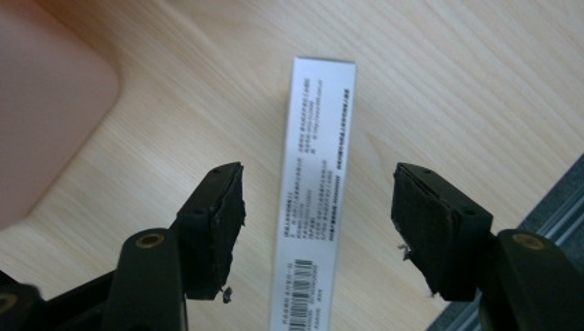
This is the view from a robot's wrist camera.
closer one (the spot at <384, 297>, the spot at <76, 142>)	the spot at <76, 142>
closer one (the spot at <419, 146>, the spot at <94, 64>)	the spot at <94, 64>
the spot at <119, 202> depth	22cm
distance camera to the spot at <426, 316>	24cm
